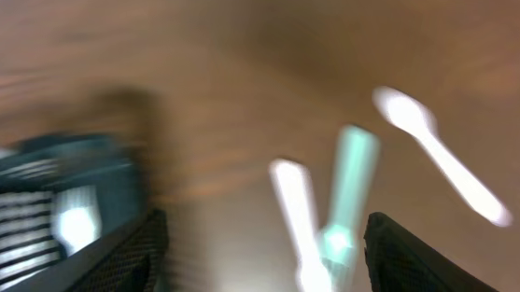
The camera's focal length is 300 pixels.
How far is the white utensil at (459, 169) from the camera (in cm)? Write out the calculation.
Actual size ≈ 18.5 cm
Edge pixels: (380, 87), (510, 222)
Size in the image = √((510 − 380)² + (222 − 87)²) = 187 px
Distance from the camera = focal length × actual size / size in the image = 300 × 18.5 / 187 = 29.7 cm
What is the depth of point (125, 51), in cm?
36.6
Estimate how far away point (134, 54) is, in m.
0.364
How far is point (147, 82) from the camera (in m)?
0.356
